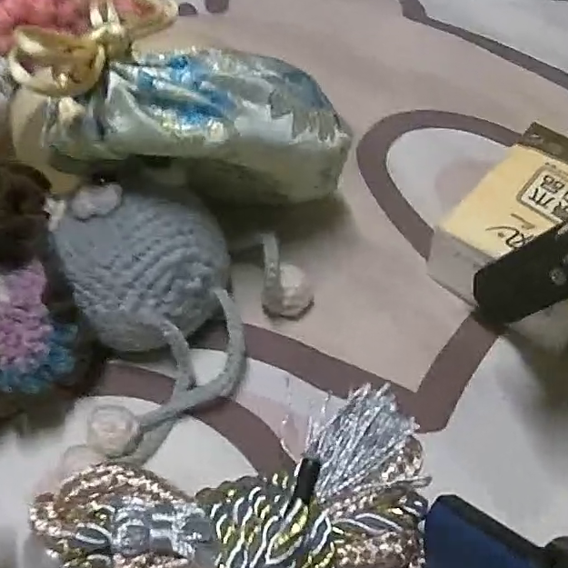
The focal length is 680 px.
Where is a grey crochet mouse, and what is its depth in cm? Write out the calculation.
Location: (144, 258)
Opposite edges: (92, 328), (234, 302)
Size in pixels = sqrt((234 - 92)^2 + (328 - 302)^2) = 144 px
True size: about 3.9 cm
Distance = focal length * true size / size in pixels = 680 * 3.9 / 144 = 18.4 cm
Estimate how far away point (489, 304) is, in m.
0.181
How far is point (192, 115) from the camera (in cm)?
15.7
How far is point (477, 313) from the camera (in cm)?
20.0
